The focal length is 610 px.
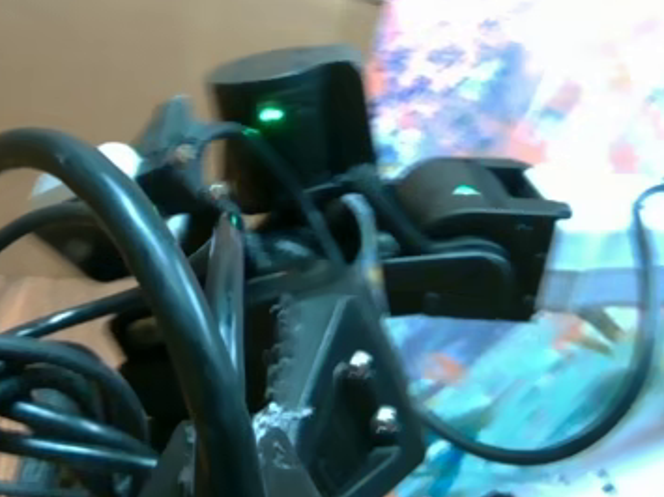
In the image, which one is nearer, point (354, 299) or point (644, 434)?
point (354, 299)

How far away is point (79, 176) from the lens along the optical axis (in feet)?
0.248

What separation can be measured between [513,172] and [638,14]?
717 mm

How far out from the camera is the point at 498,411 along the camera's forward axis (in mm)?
1281

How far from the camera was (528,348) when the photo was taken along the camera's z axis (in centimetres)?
121.0

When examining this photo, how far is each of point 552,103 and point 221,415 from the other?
92.4cm

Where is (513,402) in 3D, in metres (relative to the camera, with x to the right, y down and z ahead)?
(0.355, 0.307, 1.280)

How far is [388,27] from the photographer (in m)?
0.770

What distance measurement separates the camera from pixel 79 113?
69.4 cm

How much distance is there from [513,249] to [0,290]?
0.688 metres

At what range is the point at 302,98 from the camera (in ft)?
0.856

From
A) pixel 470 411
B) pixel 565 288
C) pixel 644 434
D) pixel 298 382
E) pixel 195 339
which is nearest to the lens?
pixel 195 339

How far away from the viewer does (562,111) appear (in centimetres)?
92.1

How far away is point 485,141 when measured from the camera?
910 millimetres

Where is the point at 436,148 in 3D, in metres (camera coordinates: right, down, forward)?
(0.145, -0.142, 0.891)

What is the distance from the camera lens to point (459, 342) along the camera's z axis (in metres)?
1.147

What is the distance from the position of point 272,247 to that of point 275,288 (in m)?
0.063

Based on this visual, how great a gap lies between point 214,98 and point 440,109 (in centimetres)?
63.9

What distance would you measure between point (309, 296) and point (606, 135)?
89.8 centimetres

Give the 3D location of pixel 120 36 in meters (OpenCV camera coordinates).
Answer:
(-0.242, -0.244, 0.665)

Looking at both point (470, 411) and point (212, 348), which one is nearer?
point (212, 348)

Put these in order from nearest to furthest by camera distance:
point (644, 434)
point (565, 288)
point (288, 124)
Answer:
1. point (288, 124)
2. point (565, 288)
3. point (644, 434)

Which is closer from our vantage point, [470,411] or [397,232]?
[397,232]
